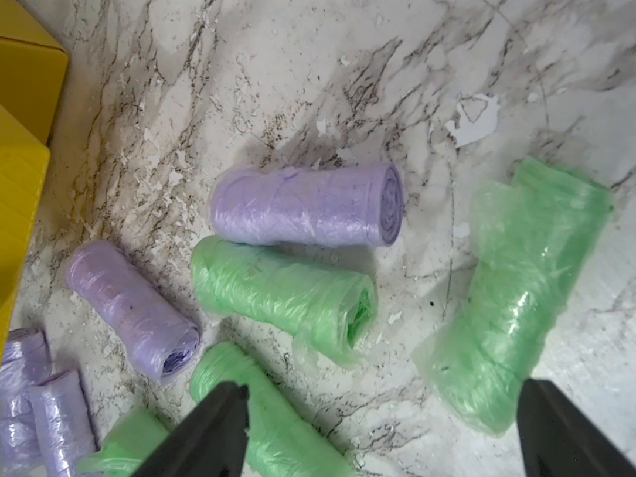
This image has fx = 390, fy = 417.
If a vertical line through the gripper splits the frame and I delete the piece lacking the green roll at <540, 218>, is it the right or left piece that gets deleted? left
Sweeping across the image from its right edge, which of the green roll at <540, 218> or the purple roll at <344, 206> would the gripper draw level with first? the green roll
